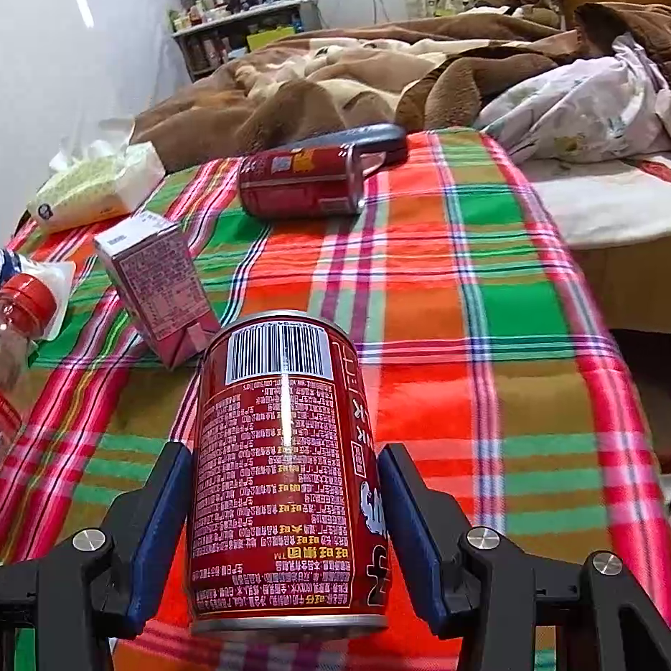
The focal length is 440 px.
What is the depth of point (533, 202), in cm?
26.5
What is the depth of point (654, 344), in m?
0.52
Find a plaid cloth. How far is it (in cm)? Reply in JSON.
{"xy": [495, 369], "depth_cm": 17.9}
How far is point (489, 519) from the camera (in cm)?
13.5
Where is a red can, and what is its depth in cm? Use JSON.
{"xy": [288, 545], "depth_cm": 8.4}
